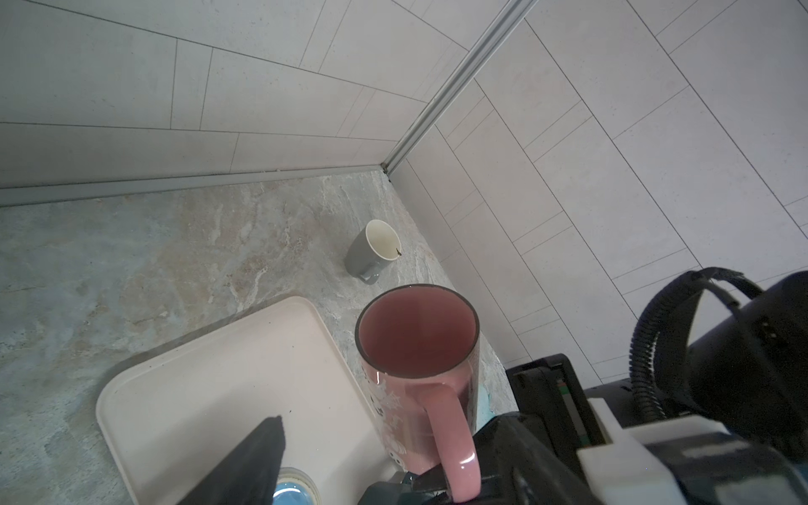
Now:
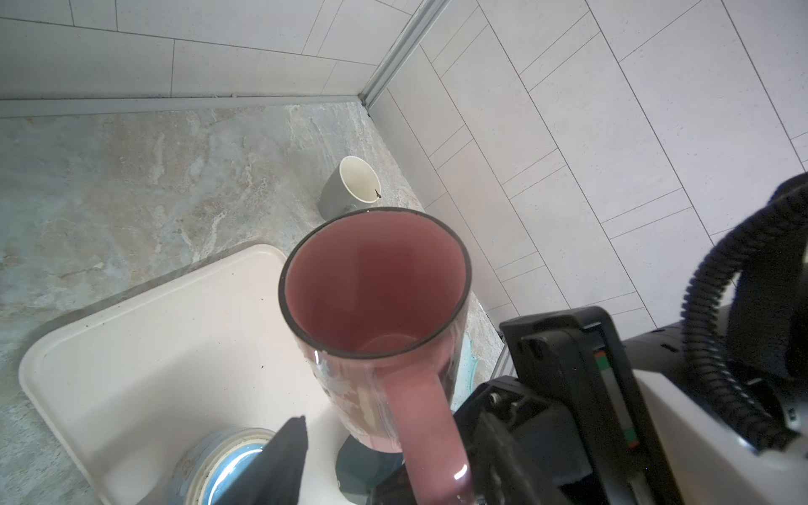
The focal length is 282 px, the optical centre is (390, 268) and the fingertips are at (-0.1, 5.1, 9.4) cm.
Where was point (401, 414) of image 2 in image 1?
[434, 421]
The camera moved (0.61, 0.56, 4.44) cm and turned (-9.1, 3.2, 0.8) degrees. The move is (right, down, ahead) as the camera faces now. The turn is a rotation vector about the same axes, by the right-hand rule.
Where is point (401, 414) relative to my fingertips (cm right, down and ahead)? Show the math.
Match in image 1: (434, 421)
Lens distortion: small, but non-square pixels can throw off triangulation
Depth by eye ≈ 9.1 cm
Right of the camera ≈ 0.4 cm
Down from the camera ≈ 4.4 cm
From the fingertips = (right, down, depth) - fingertips = (0.4, 4.4, 9.1) - (-0.1, 5.1, 9.4) = (0.5, -0.7, -0.3) cm
Would the fingertips close on that exact spot? yes
